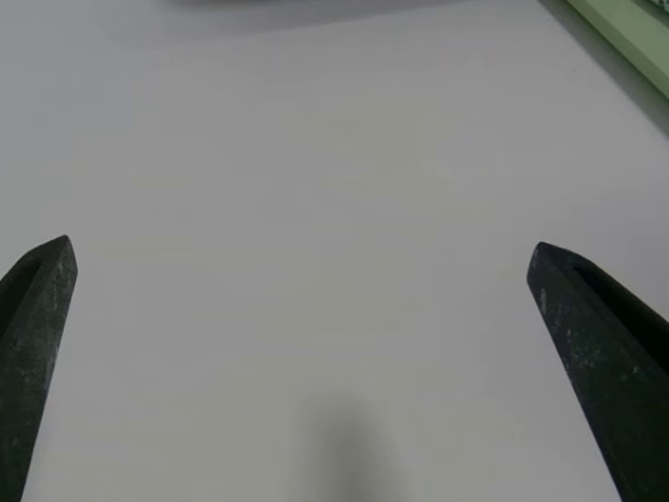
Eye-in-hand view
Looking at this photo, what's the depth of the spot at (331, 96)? ~336 millimetres.
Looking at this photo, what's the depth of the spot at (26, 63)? ~395 millimetres.
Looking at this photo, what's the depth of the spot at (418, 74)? ~347 millimetres.
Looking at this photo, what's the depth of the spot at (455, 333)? ~218 millimetres.
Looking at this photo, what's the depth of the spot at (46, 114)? ~343 millimetres.
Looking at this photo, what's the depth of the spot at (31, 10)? ~461 millimetres.
